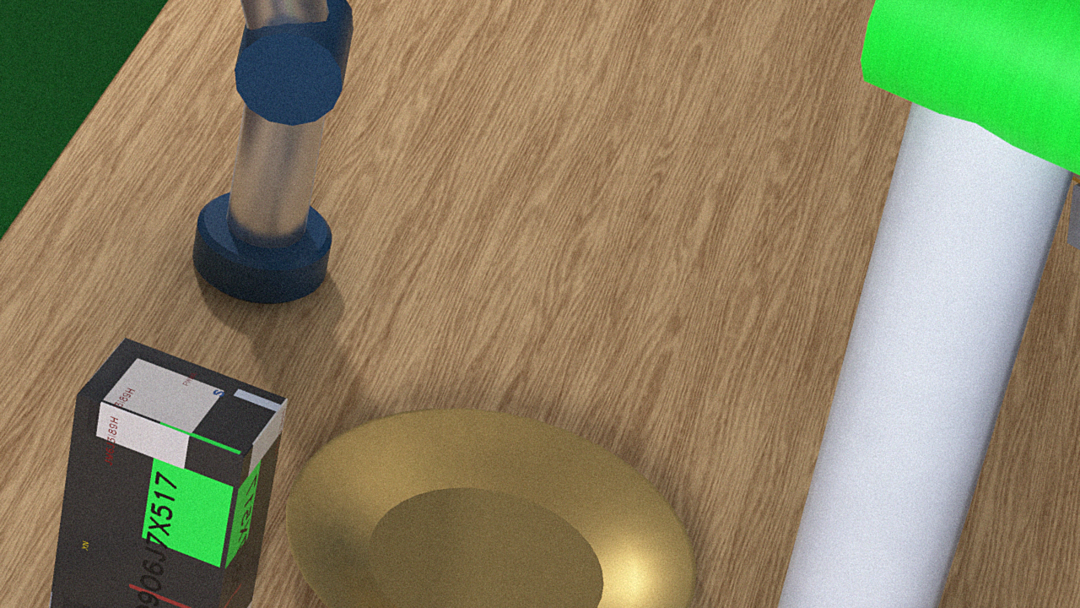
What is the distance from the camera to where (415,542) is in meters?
2.03

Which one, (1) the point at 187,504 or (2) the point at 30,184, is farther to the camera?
(2) the point at 30,184

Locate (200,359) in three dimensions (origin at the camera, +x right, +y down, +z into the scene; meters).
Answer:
(-0.219, 0.036, 2.139)

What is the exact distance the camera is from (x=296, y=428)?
2.10 metres

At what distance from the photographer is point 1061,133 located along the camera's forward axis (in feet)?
4.57

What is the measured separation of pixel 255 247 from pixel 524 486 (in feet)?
0.84

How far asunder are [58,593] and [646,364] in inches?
19.30

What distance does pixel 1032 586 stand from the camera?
2109 mm

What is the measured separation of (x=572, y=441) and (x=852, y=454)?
551 millimetres

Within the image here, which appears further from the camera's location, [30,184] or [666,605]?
[30,184]

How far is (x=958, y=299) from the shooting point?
4.874ft

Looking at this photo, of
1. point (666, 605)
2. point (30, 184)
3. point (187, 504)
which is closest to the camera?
point (187, 504)

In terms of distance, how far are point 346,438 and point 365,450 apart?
0.57 inches

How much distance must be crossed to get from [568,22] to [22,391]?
2.141ft

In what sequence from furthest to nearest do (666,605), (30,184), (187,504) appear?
(30,184), (666,605), (187,504)

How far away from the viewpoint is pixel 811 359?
2263mm

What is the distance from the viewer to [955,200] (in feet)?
4.76

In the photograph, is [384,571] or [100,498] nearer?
[100,498]

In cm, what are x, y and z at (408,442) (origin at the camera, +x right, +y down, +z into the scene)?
(-8.3, 8.7, 208.3)

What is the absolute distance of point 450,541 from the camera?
2033mm

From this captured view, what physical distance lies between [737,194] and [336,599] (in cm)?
59.1

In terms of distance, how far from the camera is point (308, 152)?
7.071 feet

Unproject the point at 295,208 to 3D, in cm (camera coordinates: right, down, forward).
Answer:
(-16.1, -6.3, 217.8)
